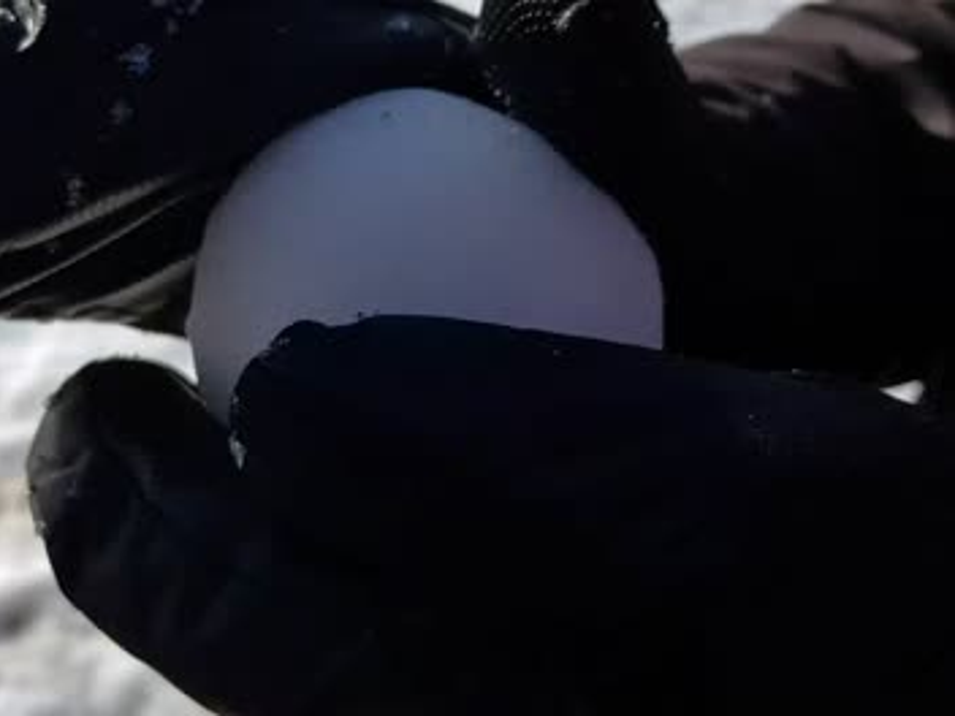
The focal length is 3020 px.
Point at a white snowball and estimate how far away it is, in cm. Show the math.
Pixel: (416, 237)
Opposite edges: (204, 242), (633, 226)
Size in pixels = √((633 − 204)² + (242 − 226)²) = 429 px
Physical size ≈ 7.3 cm
Depth = focal length × physical size / size in pixels = 3020 × 7.3 / 429 = 51.4 cm
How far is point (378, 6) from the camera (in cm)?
54.4
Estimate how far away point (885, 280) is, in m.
0.608
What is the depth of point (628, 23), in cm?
51.5
